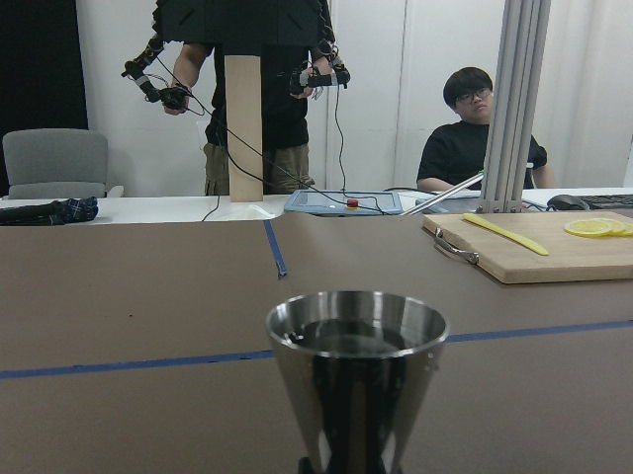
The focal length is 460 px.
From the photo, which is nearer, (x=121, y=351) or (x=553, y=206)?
(x=121, y=351)

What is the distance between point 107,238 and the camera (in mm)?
623

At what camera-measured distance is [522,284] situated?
49.0cm

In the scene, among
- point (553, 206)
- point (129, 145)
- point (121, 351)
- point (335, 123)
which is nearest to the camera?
point (121, 351)

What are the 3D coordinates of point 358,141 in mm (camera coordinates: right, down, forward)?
(244, -575, 2697)

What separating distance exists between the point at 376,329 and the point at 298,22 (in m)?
1.181

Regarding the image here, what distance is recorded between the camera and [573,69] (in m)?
2.488

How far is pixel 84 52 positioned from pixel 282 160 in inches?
54.13

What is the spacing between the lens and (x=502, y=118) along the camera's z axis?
72.7 centimetres

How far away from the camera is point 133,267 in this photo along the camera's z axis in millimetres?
523

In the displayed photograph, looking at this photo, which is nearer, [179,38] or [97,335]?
[97,335]

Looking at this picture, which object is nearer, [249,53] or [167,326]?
[167,326]

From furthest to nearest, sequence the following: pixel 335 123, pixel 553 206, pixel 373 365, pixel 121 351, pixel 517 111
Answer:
pixel 335 123 > pixel 553 206 > pixel 517 111 > pixel 121 351 > pixel 373 365

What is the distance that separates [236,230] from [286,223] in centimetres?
8.0

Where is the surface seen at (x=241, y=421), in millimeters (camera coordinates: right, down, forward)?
(-46, 110, 279)

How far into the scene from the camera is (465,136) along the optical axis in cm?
202.5

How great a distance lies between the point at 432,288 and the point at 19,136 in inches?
86.95

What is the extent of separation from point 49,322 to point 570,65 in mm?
2820

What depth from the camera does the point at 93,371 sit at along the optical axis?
32.6 centimetres

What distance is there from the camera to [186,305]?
43.0 centimetres

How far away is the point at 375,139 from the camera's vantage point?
2.714m

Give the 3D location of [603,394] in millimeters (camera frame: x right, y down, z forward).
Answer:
(194, 105, 309)

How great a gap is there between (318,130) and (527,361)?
2.394m
